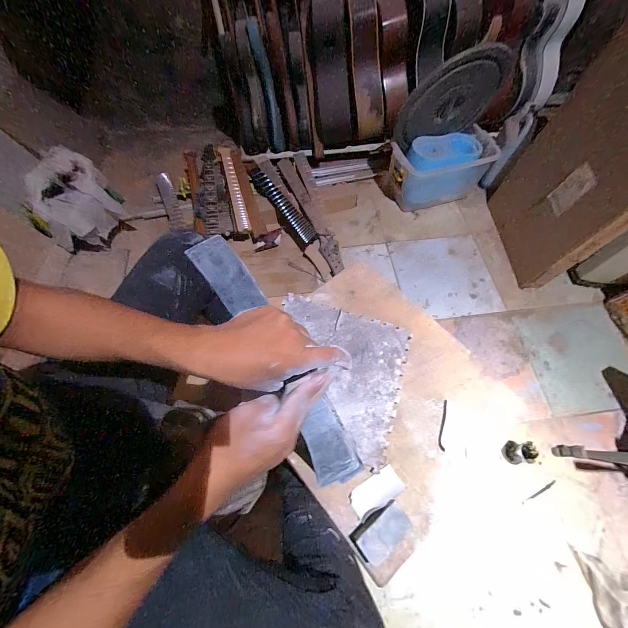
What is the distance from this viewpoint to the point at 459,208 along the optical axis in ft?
4.265

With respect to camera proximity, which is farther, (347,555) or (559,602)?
(559,602)

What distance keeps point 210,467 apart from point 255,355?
0.106 m

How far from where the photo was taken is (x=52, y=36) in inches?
41.71

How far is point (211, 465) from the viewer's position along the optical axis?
0.252 m

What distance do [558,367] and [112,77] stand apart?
2160mm

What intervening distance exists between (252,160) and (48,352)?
131.4 cm

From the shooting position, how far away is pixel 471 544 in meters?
0.811

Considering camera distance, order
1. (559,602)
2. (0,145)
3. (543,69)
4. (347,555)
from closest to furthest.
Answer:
(347,555) < (559,602) < (0,145) < (543,69)

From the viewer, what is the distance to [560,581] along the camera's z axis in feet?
2.504

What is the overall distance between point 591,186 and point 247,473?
48.78 inches

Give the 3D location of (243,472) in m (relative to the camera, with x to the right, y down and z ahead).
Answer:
(-0.067, 0.150, 0.263)

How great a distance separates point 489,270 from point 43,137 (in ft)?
5.855

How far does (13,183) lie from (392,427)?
1470 mm

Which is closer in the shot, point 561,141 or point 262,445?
point 262,445

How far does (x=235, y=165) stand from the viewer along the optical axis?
128.3 centimetres

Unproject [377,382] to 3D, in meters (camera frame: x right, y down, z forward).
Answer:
(0.136, 0.145, 0.593)

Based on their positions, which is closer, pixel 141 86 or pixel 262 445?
pixel 262 445

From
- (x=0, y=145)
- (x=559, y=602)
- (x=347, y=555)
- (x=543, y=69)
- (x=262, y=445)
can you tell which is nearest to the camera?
(x=262, y=445)

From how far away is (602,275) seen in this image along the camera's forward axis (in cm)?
106.6

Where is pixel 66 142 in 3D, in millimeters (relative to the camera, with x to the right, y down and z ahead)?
(-921, -636, 1038)

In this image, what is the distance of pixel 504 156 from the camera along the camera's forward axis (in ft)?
3.792

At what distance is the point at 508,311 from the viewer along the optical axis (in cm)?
109.8
